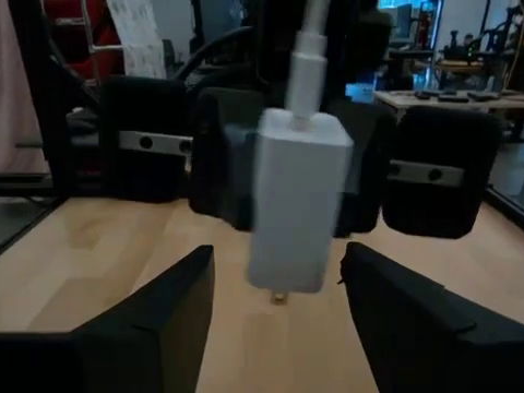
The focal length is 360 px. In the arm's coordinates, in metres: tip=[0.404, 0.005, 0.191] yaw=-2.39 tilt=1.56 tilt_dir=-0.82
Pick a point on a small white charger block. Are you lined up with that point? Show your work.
Small white charger block: pixel (304, 157)
Going straight down, the gripper lands at: (277, 257)
Gap right in the picture ≈ 0.007 m
Gap up in the picture ≈ 0.003 m
Picture right, in the arm's axes = (cos(yaw), sin(yaw)) = (cos(-2.39), sin(-2.39)) = (-0.731, -0.683)
Picture up, in the arm's axes = (-sin(yaw), cos(yaw)) = (0.683, -0.731)
Move = gap right · picture right + gap up · picture up = 0.007 · (-0.731, -0.683) + 0.003 · (0.683, -0.731) = (-0.003, -0.007) m
Target = tip + move = (0.404, 0.005) + (-0.003, -0.007) = (0.401, -0.002) m
Distance to move = √((-0.003)² + (-0.007)²) = 0.008 m
Lined up (within 0.02 m)? 0.008 < 0.02, so yes
